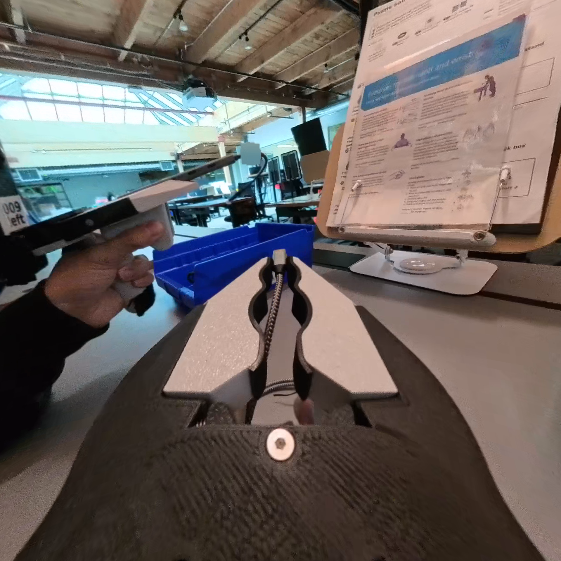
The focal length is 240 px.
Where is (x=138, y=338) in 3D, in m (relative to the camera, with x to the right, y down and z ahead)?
(-0.225, 0.092, 0.375)

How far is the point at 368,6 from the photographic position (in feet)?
2.122

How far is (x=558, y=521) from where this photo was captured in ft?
0.440

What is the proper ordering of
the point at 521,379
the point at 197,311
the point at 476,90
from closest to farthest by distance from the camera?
the point at 197,311 < the point at 521,379 < the point at 476,90

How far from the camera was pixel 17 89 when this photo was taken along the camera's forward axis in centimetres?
411.6

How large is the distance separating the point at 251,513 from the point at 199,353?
0.139ft

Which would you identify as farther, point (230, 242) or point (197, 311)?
point (230, 242)

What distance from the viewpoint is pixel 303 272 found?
11.5 centimetres

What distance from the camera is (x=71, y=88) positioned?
177.59 inches

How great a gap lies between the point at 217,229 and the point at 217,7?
465.9cm

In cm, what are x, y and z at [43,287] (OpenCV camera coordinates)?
(-21.2, 0.7, 21.0)

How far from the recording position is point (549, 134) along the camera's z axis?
0.901 feet

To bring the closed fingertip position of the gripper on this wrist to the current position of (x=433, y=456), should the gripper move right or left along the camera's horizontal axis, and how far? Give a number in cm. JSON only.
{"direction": "right", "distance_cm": 3.3}

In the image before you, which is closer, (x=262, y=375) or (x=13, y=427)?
(x=262, y=375)

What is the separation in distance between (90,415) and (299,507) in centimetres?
30.5

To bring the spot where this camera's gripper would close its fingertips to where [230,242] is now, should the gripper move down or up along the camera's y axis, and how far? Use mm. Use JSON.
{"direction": "up", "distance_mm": 82}

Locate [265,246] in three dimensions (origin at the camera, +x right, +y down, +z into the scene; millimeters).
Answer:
(-27, -61, 420)

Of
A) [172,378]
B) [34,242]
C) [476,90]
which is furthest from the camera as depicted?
[476,90]

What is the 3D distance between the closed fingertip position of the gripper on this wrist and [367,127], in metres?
0.410

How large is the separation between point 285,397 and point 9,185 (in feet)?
1.037

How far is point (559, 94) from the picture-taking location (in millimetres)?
273

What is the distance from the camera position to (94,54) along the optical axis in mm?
3943

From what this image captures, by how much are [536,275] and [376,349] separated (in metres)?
0.506

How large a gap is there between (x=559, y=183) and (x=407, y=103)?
0.241 meters

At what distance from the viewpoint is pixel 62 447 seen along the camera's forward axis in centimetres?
21.7

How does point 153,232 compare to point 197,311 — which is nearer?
point 197,311

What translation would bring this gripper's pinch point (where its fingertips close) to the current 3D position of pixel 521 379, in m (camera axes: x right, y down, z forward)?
(0.224, 0.107, 0.066)
